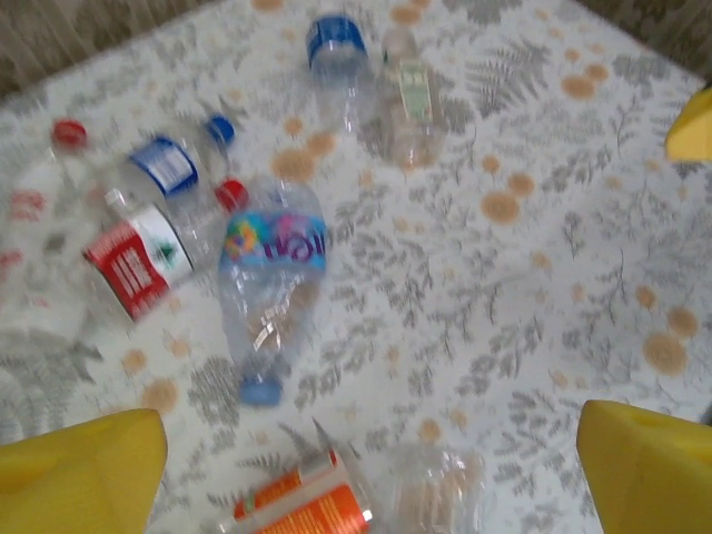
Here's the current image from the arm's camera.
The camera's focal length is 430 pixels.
Could you tell me how far to the left or right the colourful label located at (x=275, y=240) is from the fingers, in cm? A rough figure will do. Say it as you would aloud. seven centimetres left
Project the fingertip-to-colourful label located at (x=275, y=240) vector onto the approach axis: how long is it, in cm? A rough figure will do. Say it as you would aloud. twenty-six centimetres
